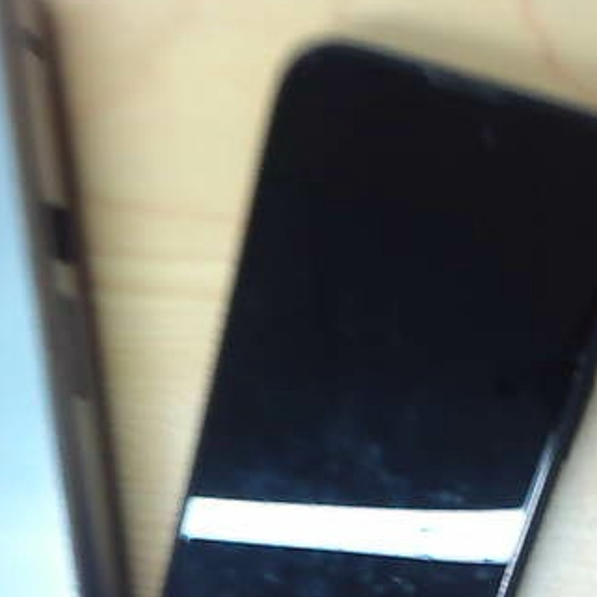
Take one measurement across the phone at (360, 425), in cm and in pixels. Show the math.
Real span ≈ 8.1 cm
Edges: (210, 391), (558, 472)
Span in pixels = √((558 − 210)² + (472 − 391)²) = 357 px
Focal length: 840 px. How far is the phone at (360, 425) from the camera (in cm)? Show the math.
Depth = focal length × real span / span in pixels = 840 × 8.1 / 357 = 19.1 cm
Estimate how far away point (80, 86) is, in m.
0.21
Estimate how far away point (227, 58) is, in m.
0.20
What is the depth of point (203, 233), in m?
0.20
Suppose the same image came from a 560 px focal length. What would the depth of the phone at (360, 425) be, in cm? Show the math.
Depth = focal length × real span / span in pixels = 560 × 8.1 / 357 = 12.7 cm
